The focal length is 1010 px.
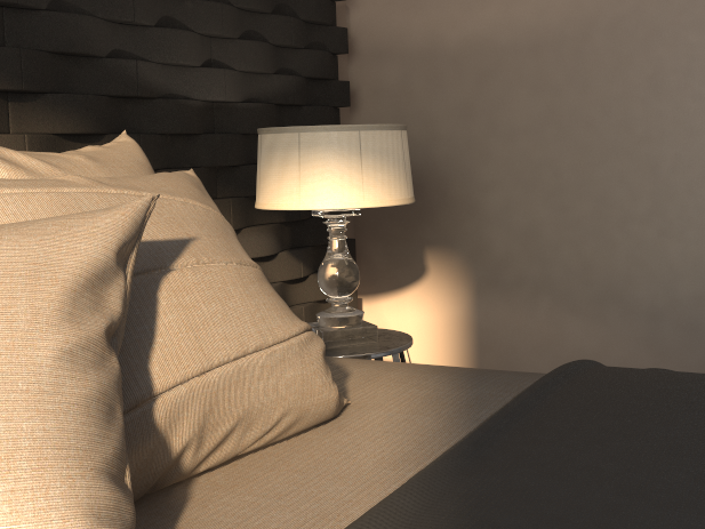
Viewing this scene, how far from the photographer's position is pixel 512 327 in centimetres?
376

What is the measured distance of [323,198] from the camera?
2.72 m

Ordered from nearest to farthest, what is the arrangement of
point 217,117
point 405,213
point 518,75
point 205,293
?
point 205,293 → point 217,117 → point 518,75 → point 405,213

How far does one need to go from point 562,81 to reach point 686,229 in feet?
2.25

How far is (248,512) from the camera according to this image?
3.99 feet

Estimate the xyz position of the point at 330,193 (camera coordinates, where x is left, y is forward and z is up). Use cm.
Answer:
(6, 272, 19)

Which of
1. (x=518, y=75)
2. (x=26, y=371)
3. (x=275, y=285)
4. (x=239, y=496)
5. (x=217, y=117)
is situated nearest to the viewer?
(x=26, y=371)

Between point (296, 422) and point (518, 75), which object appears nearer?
point (296, 422)

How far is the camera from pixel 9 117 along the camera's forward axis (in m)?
2.43

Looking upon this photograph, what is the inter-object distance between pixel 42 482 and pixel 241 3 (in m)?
2.44

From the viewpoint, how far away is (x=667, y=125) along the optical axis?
3.38 metres

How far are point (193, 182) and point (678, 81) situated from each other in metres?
2.22

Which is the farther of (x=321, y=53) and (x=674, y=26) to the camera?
(x=321, y=53)

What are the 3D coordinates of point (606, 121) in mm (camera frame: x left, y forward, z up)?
(-900, 3483, 506)

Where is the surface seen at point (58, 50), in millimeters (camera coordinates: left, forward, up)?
(712, 2509, 523)

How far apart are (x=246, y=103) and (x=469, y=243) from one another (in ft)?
3.50

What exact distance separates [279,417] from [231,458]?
84 mm

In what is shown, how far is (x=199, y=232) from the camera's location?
146 centimetres

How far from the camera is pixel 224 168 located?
10.4ft

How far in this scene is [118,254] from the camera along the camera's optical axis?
1.16 meters

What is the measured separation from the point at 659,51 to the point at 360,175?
131 cm

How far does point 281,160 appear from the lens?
277cm
